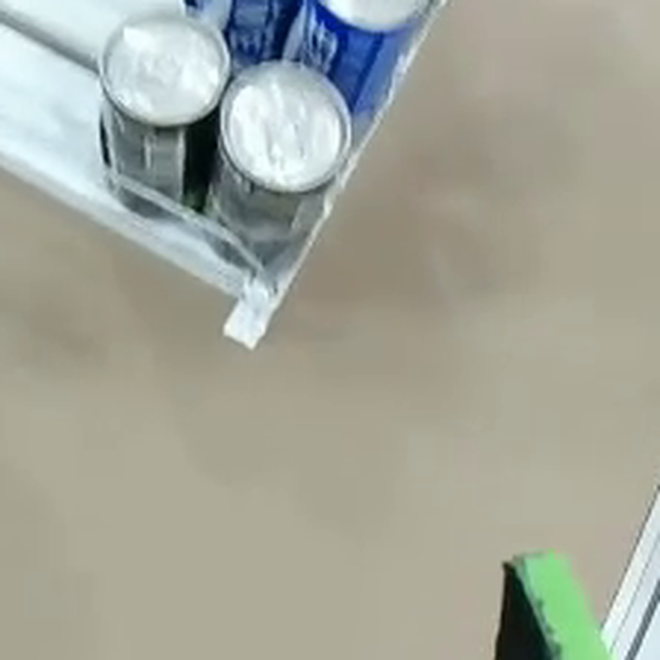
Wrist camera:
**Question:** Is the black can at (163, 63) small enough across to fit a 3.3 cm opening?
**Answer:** No.

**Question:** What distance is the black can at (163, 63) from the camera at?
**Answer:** 421 mm.

